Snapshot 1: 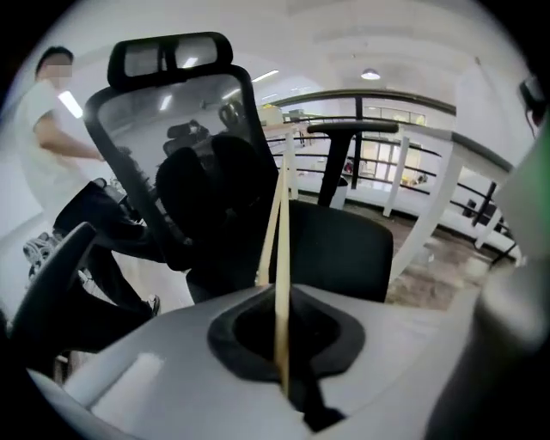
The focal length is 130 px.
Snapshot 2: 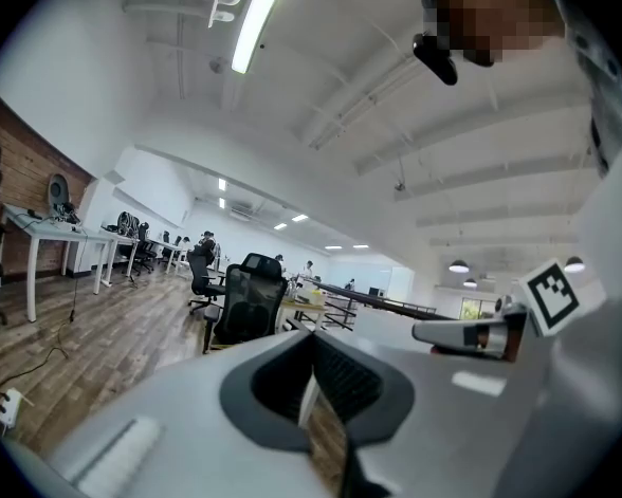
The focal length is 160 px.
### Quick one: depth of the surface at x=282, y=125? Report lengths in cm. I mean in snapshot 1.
90.7

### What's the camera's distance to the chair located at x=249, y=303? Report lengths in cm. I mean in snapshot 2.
118.8

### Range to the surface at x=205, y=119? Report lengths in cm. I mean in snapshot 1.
28.3

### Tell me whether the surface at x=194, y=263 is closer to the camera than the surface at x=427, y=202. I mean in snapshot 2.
yes

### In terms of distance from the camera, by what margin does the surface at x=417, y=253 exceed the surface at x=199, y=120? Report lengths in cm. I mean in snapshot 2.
317.8

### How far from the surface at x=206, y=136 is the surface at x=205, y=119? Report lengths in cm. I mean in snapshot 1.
5.1

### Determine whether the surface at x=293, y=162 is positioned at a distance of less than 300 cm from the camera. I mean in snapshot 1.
yes

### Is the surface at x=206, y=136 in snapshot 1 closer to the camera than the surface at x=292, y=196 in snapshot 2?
yes

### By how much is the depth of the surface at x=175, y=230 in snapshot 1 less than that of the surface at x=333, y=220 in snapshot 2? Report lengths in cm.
283.0

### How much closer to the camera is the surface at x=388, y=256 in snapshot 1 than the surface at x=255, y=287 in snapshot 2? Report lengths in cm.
97.2

